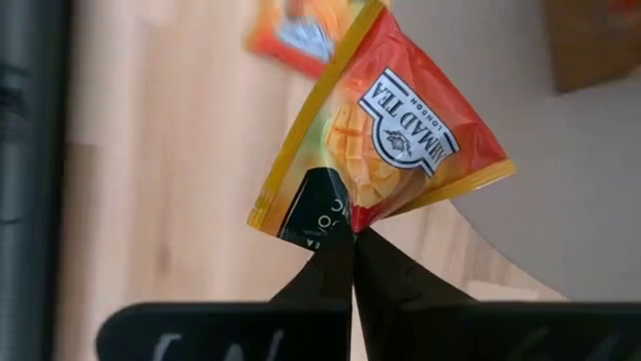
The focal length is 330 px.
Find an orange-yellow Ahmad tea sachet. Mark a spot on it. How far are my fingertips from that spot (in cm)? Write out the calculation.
Where the fingertips would meet: pixel (353, 240), depth ~ 11.0 cm
Orange-yellow Ahmad tea sachet: pixel (393, 148), depth ~ 9.3 cm
Ahead = object depth - fingertip depth = 9.3 - 11.0 = -1.7 cm
Right of the fingertips ~ 1.0 cm
Down from the fingertips ~ -2.9 cm
Total distance = sqrt(ahead**2 + right**2 + down**2) = sqrt((-1.7)**2 + 1.0**2 + (-2.9)**2) = 3.5 cm
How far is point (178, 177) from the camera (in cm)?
19.6
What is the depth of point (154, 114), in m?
0.194
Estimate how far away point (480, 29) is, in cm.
17.4
